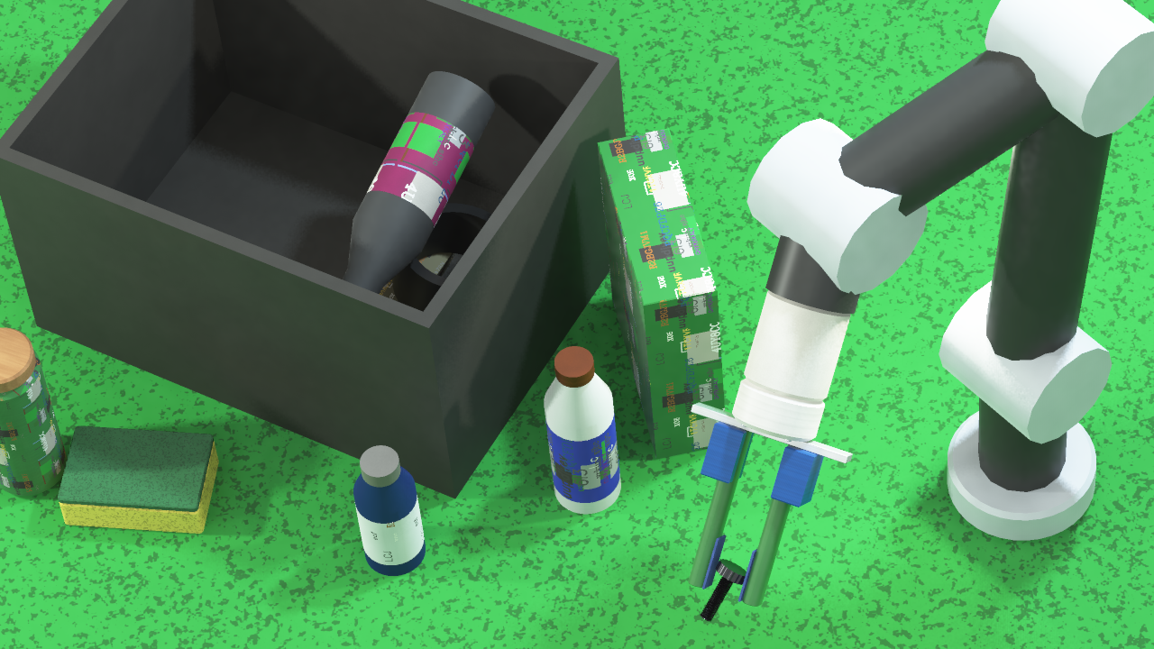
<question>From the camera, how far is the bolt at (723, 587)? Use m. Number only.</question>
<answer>2.93</answer>
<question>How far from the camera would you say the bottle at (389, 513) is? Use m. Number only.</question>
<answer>3.08</answer>
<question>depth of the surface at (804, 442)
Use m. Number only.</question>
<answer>2.90</answer>
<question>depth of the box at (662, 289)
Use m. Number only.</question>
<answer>3.05</answer>
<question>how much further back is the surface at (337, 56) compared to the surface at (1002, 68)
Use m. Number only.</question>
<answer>0.55</answer>
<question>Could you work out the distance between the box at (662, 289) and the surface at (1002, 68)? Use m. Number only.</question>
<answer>0.38</answer>
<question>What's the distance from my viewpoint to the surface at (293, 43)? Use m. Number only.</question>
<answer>3.37</answer>
